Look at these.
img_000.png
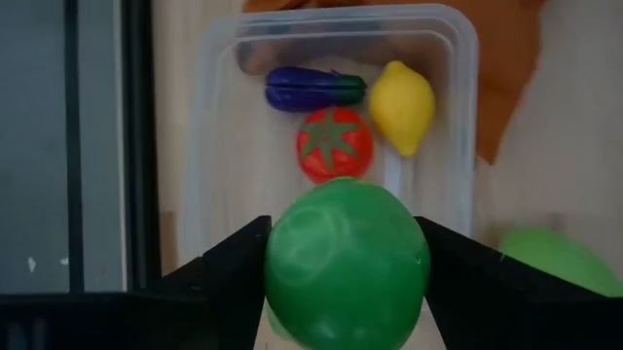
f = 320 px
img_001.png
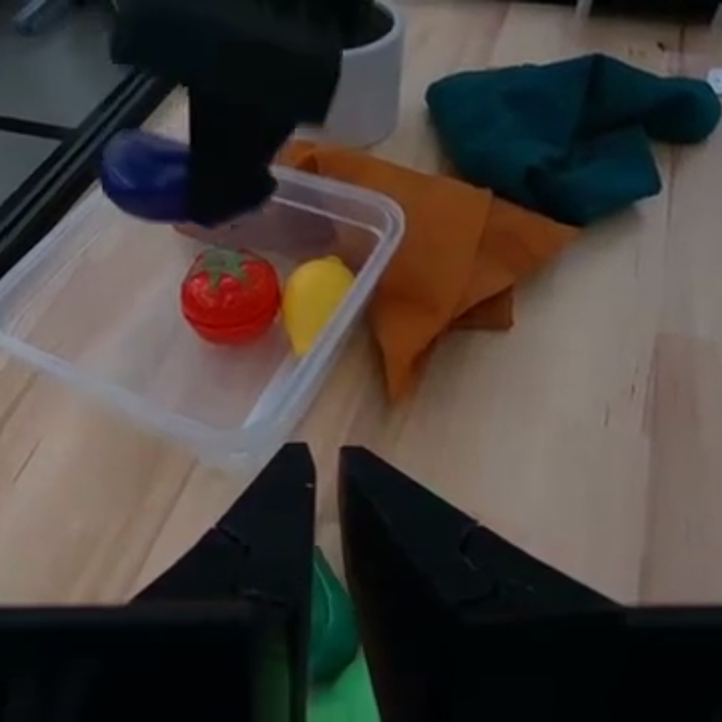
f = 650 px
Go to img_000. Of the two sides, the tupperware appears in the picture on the right.
